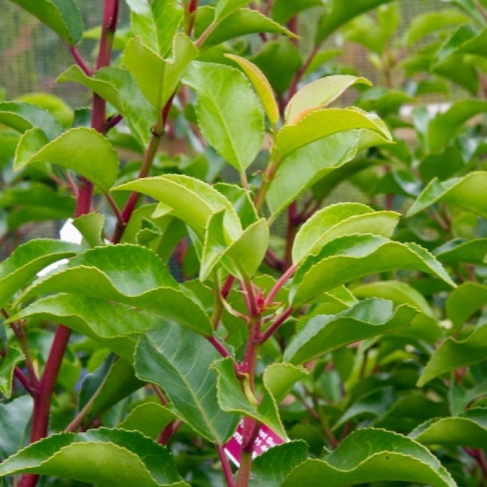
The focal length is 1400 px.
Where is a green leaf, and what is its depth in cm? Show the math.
Position in the image: (119, 290)
Edge pixels: (28, 288), (201, 304)
Size in the image = √((201 − 28)² + (304 − 288)²) = 174 px
Actual size ≈ 7.8 cm
Depth = focal length × actual size / size in the image = 1400 × 7.8 / 174 = 62.8 cm
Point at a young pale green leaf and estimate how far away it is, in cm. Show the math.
Position in the image: (360, 263)
Edge pixels: (294, 275), (429, 253)
Size in the image = √((429 − 294)² + (275 − 253)²) = 137 px
Actual size ≈ 6.0 cm
Depth = focal length × actual size / size in the image = 1400 × 6.0 / 137 = 61.3 cm
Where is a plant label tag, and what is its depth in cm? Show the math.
Position in the image: (258, 445)
Edge pixels: (224, 449), (279, 436)
Size in the image = √((279 − 224)² + (449 − 436)²) = 57 px
Actual size ≈ 2.8 cm
Depth = focal length × actual size / size in the image = 1400 × 2.8 / 57 = 68.8 cm
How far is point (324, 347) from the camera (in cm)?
65.7
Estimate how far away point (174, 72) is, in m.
0.687
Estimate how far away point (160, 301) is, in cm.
62.5
